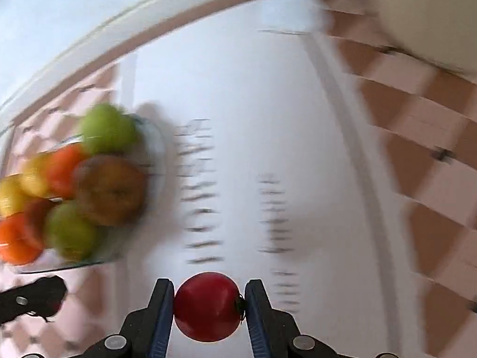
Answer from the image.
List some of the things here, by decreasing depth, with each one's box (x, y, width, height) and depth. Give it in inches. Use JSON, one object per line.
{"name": "yellow lemon", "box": [20, 152, 32, 46], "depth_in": 11.4}
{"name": "brown round fruit", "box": [22, 198, 35, 49], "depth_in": 10.4}
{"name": "orange fruit", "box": [45, 143, 43, 56], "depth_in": 10.4}
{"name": "plate", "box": [10, 114, 156, 160], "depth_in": 10.2}
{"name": "green apple", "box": [80, 103, 58, 52], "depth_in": 9.5}
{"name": "green apple", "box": [45, 202, 54, 59], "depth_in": 9.4}
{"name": "brown round fruit", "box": [76, 154, 71, 72], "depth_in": 8.6}

